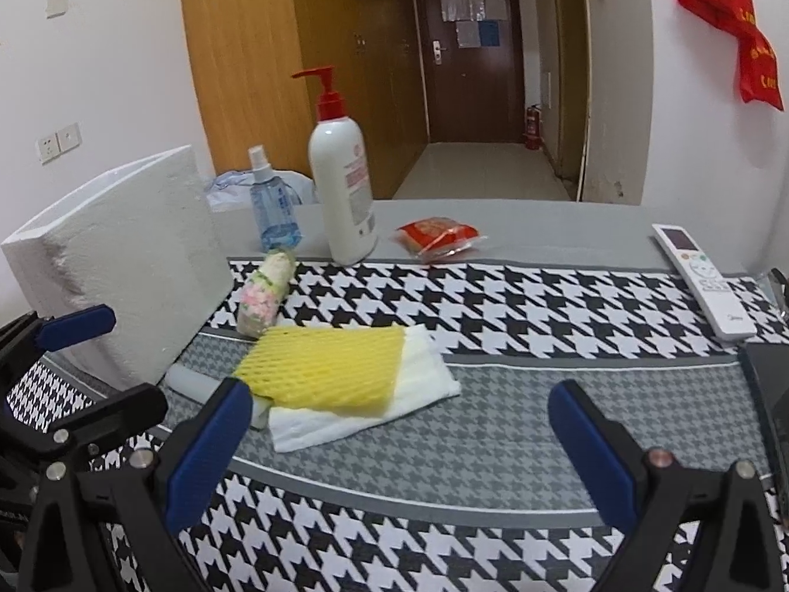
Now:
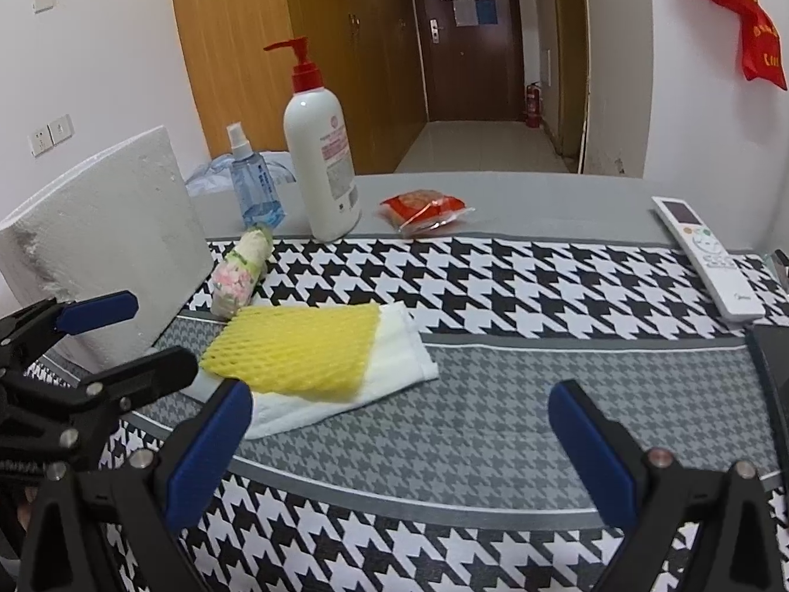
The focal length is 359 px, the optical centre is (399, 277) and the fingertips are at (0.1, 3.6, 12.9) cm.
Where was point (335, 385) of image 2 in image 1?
[368, 402]
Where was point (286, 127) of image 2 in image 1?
[311, 154]
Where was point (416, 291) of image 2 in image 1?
[435, 314]
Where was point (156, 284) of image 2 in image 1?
[180, 301]
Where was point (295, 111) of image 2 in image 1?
[320, 139]
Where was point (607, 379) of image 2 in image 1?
[612, 395]
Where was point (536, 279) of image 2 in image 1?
[546, 303]
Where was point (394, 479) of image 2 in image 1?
[424, 486]
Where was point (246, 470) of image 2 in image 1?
[280, 481]
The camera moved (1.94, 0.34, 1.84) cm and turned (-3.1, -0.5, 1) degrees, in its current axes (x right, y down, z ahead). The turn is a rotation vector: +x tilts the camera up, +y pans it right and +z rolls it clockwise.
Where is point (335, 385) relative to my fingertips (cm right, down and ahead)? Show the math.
Same point in image 1: (368, 402)
Lens distortion: small
Corrected for the turn = (368, 402) rotated by (3.1, 0.5, -1) degrees = (374, 381)
Shift in x = 374 - 335 = 39 px
Pixels from centre = 374 - 399 = -25 px
Depth = (focal length * move right - pixels from centre * move ahead) / shift = (359 * 1.94 - (-25) * 1.84) / 39 = (696.46 - (-46)) / 39 = 742.46 / 39 = 19.0 cm
Right of the camera ≈ -3.5 cm
Down from the camera ≈ 6.0 cm
From the fingertips = (right, down, depth) - fingertips = (-3.5, 6.0, 19.0) - (0.1, 3.6, 12.9) = (-3.6, 2.4, 6.1) cm
Between the fingers? no
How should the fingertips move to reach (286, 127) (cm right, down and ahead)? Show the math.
Same point in image 1: (311, 154)
Lens distortion: too large to triangulate
Depth by eye ≈ 28.5 cm
Right of the camera ≈ -9.9 cm
Down from the camera ≈ -13.2 cm
From the fingertips = (right, down, depth) - fingertips = (-9.9, -13.2, 28.5) - (0.1, 3.6, 12.9) = (-10.0, -16.8, 15.6) cm
Between the fingers? no
